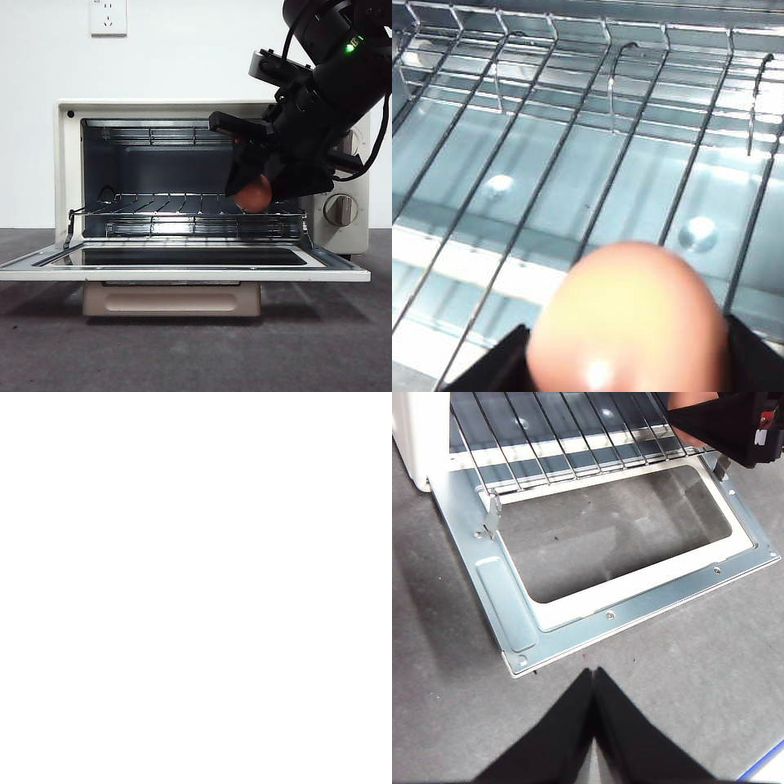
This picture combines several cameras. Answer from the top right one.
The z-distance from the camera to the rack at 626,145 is 22.9 cm.
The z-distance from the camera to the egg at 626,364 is 8.7 cm.
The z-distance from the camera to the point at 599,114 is 26.7 cm.
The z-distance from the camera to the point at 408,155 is 29.1 cm.
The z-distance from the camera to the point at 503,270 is 21.0 cm.
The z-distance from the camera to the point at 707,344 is 9.3 cm.
